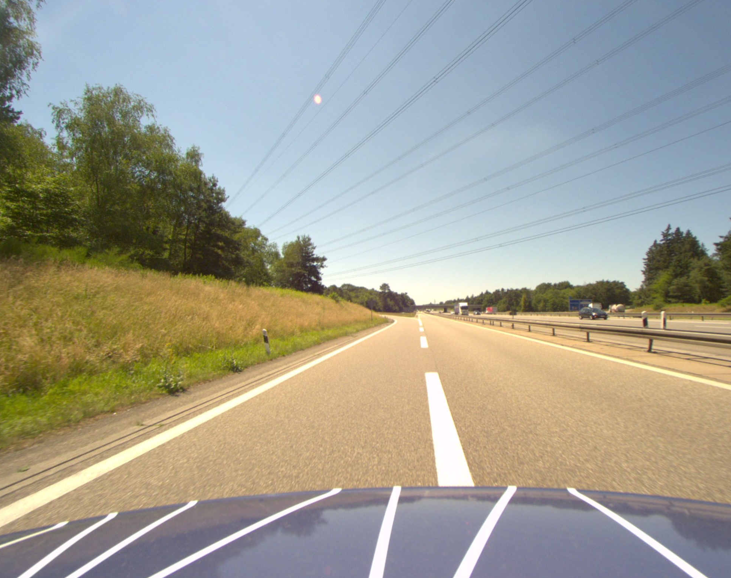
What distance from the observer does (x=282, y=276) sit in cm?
5358

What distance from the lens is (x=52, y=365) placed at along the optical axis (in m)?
7.05

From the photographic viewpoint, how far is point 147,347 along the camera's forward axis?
9422 millimetres

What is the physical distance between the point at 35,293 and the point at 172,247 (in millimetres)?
21175

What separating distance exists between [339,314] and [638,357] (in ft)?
95.0

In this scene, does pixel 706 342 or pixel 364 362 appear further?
pixel 364 362

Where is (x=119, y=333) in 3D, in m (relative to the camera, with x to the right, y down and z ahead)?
(-6.67, 1.27, 9.95)

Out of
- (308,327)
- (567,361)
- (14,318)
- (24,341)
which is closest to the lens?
(24,341)

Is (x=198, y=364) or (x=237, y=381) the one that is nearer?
(x=237, y=381)

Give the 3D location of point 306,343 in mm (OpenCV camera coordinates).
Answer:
(-2722, 2644, 16414)

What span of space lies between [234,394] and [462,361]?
661cm

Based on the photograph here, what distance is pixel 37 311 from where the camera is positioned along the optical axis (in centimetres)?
915

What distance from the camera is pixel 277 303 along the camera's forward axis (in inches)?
991

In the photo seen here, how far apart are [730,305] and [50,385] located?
102 m

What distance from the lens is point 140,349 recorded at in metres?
9.28

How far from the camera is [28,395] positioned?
6.44 meters

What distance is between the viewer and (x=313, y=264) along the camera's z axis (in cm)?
5493

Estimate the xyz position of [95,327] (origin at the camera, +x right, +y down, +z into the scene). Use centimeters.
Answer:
(-674, 103, 925)

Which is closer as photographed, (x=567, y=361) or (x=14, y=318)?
(x=14, y=318)

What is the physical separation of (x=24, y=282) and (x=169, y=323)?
3.58 m

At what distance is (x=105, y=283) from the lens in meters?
13.1

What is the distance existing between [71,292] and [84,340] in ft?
10.6

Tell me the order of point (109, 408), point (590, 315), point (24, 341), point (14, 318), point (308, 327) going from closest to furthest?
1. point (109, 408)
2. point (24, 341)
3. point (14, 318)
4. point (308, 327)
5. point (590, 315)
